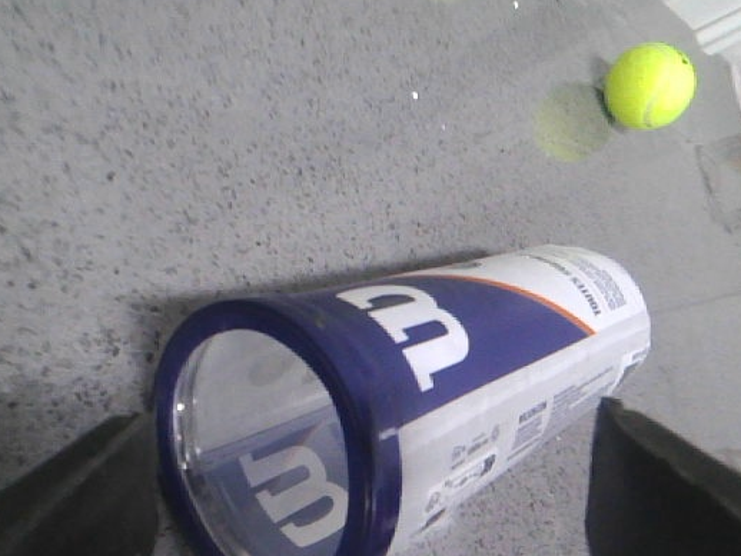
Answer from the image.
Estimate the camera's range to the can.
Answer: 21.7 cm
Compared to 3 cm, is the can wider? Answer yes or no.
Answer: yes
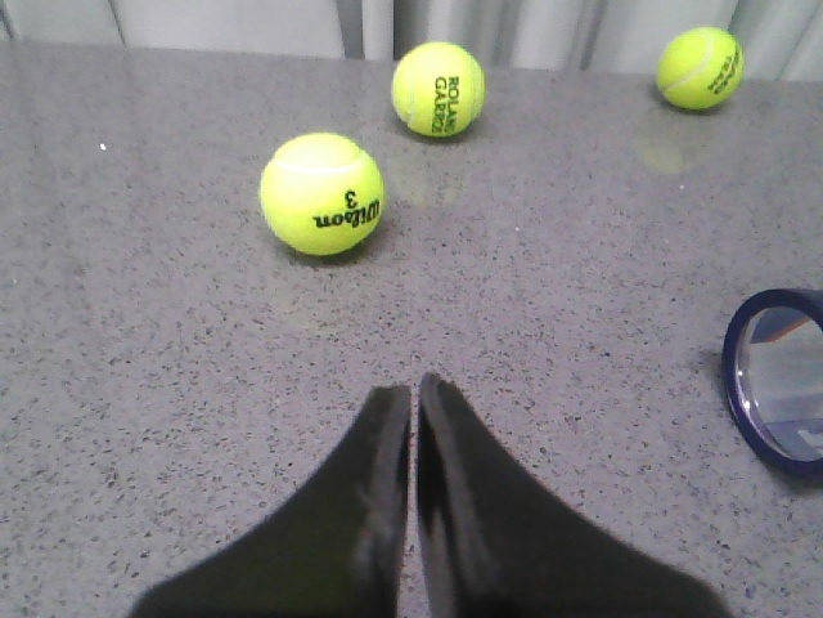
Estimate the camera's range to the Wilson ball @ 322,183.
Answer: 32.9 cm
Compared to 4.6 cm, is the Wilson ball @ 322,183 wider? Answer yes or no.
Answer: yes
